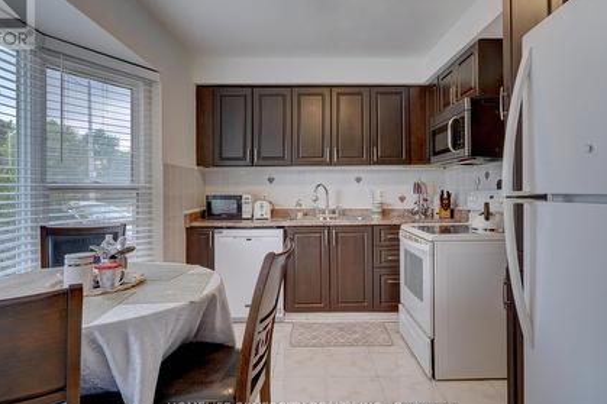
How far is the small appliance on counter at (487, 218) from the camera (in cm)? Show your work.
Edge pixels: (471, 218), (503, 218)
True size: about 21.7 cm
Size in the image = 503 - 471 = 32 px
Focal length: about 340 px
Depth = focal length * true size / size in the image = 340 * 21.7 / 32 = 230.6 cm
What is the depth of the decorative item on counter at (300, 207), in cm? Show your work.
Edge pixels: (298, 199), (300, 219)
True size: about 21.5 cm
Size in the image = sqrt((300 - 298)^2 + (219 - 199)^2) = 20 px
Depth = focal length * true size / size in the image = 340 * 21.5 / 20 = 365.5 cm
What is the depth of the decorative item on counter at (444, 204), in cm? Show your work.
Edge pixels: (446, 189), (445, 219)
True size: about 28.4 cm
Size in the image = sqrt((446 - 445)^2 + (219 - 189)^2) = 30 px
Depth = focal length * true size / size in the image = 340 * 28.4 / 30 = 321.9 cm
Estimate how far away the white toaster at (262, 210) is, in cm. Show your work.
Edge pixels: (262, 199), (262, 220)
True size: about 21.4 cm
Size in the image = 220 - 199 = 21 px
Depth = focal length * true size / size in the image = 340 * 21.4 / 21 = 346.5 cm
